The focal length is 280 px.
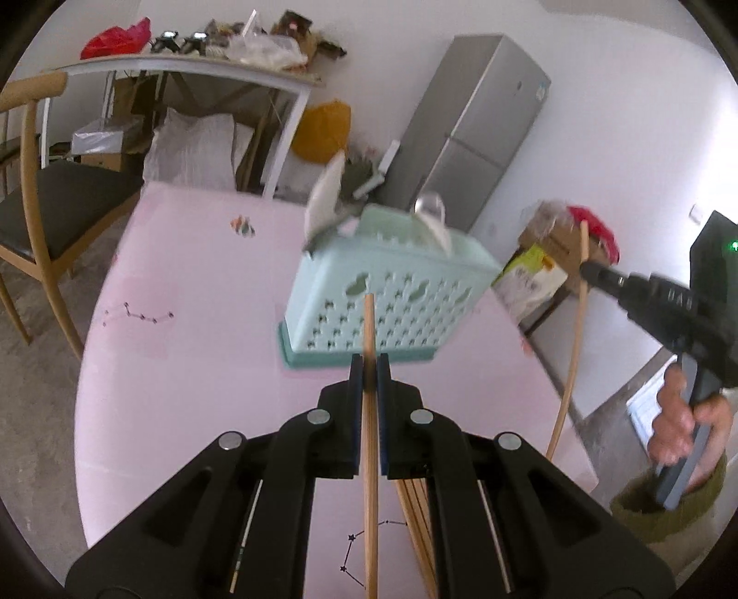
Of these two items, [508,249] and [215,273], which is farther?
[508,249]

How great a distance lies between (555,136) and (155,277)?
2.22 meters

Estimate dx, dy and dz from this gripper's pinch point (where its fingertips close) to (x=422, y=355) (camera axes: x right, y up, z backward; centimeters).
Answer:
(6.0, -3.8, -19.5)

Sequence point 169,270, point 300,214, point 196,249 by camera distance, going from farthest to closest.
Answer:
point 300,214
point 196,249
point 169,270

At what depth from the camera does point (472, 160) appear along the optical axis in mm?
1680

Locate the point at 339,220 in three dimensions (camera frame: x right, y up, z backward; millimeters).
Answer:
(-20, 45, -170)

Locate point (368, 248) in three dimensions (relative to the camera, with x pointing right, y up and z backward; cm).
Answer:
(-0.2, 3.0, -18.4)

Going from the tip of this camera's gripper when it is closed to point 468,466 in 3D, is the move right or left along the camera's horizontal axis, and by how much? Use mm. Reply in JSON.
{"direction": "right", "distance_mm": 25}

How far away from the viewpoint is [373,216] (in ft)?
0.80

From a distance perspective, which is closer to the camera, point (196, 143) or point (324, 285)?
point (324, 285)

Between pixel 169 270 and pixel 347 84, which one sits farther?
pixel 347 84

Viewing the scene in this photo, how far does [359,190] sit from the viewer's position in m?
2.02

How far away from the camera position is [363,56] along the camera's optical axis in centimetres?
147.4

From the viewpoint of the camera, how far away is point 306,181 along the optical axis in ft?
5.28

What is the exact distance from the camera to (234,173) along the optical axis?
125.0 centimetres

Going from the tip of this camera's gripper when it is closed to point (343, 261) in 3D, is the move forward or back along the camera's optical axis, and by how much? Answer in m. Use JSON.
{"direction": "forward", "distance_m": 0.055}

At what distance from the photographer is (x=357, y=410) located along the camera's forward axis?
0.09m

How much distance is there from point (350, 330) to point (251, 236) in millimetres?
228

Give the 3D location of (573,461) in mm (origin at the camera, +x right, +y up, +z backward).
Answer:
(297, -247, -283)

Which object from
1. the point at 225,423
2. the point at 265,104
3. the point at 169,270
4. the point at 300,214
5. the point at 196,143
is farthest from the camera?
the point at 265,104

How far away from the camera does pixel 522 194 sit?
1729mm

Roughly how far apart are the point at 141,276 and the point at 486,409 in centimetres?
42.9

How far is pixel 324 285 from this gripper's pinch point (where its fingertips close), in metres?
0.08

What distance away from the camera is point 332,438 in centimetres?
7.5

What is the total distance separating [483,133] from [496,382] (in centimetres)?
176.9

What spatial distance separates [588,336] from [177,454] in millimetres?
1776

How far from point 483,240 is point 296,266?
1.98m
